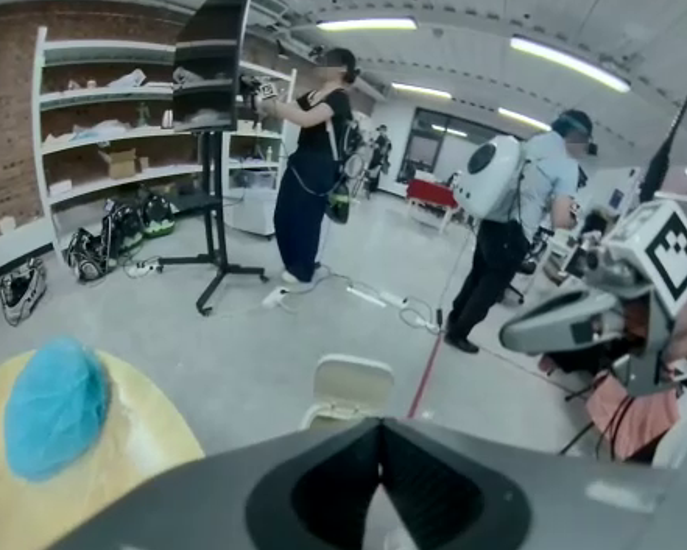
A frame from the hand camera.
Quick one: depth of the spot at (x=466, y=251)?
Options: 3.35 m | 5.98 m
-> 3.35 m
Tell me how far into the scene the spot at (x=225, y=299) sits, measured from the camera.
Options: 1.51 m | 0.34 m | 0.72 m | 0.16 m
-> 1.51 m
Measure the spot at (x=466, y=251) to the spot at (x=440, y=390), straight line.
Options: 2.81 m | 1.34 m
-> 2.81 m
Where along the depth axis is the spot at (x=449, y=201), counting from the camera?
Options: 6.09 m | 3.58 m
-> 3.58 m
